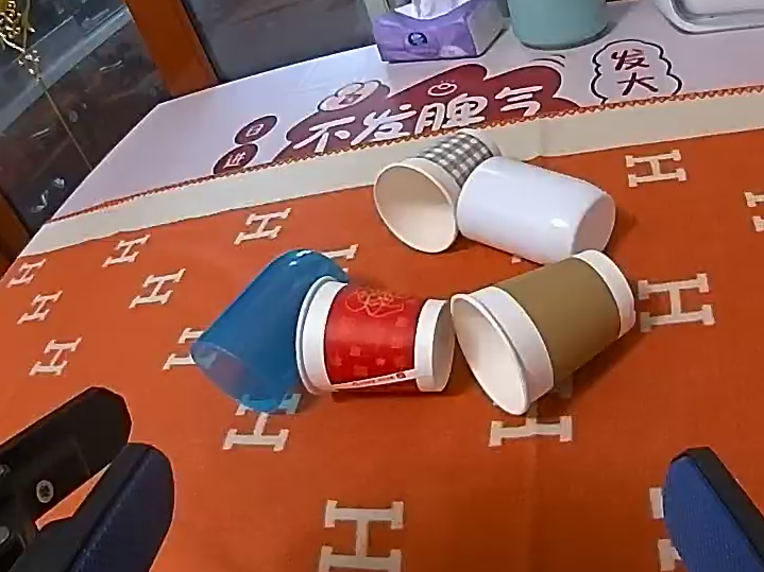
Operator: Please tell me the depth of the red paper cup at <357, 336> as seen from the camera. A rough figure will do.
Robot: Roughly 38 centimeters.
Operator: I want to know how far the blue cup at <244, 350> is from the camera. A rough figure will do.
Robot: Roughly 40 centimeters.
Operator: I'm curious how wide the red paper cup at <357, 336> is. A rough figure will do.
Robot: Roughly 6 centimeters.
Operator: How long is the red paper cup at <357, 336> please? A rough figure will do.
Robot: Roughly 9 centimeters.
